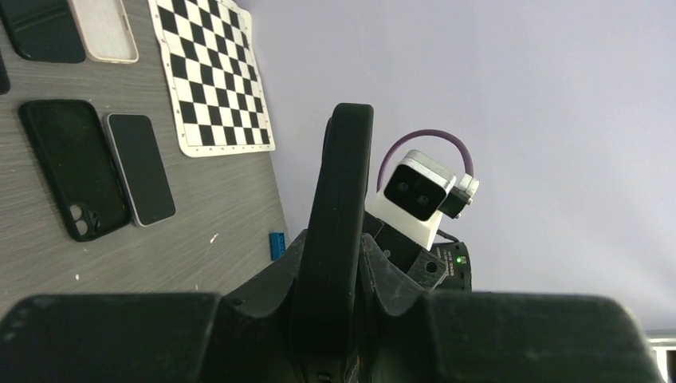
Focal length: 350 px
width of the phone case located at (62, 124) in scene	76 mm
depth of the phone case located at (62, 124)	364 mm
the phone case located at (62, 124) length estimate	151 mm
